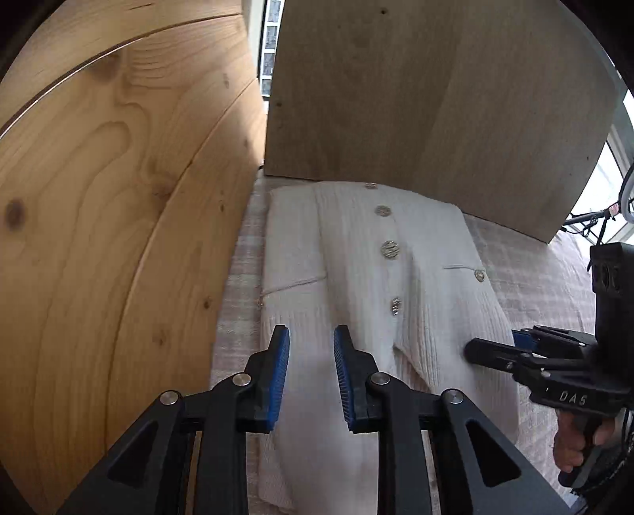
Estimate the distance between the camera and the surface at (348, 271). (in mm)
Estimated at 182 mm.
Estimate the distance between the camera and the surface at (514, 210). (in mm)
Estimated at 234 mm.
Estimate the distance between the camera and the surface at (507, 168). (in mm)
Estimated at 190 mm.
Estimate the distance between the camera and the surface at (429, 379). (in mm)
Estimated at 146 mm.
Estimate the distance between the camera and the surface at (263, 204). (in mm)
Estimated at 254 mm.
